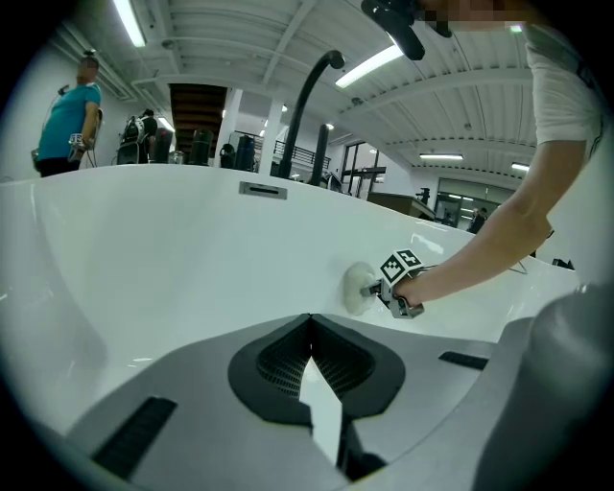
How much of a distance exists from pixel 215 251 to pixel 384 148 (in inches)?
197.26

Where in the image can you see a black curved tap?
(302, 97)

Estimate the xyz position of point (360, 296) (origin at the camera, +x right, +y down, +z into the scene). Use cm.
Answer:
(18.6, 18.4, 48.1)

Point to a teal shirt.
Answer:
(67, 116)

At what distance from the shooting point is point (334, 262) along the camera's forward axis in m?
0.441

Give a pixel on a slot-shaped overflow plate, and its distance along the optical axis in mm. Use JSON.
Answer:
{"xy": [264, 191], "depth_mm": 310}

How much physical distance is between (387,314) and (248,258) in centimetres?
59.9

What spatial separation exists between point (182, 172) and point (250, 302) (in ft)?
1.117

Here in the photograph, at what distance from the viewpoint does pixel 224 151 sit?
5.131 ft

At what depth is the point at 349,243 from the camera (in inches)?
17.93

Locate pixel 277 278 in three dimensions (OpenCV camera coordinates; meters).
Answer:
(-0.078, 0.088, 0.367)

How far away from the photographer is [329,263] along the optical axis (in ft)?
1.422

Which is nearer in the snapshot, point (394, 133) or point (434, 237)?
point (434, 237)

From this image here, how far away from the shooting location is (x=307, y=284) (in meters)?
0.412

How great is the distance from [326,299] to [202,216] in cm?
41.6

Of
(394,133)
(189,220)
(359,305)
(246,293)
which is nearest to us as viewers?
(189,220)

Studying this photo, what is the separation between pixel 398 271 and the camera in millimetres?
321

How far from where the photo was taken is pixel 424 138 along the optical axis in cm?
251.3

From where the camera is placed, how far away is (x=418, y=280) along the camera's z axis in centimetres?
28.5

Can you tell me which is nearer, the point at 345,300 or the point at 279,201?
the point at 279,201
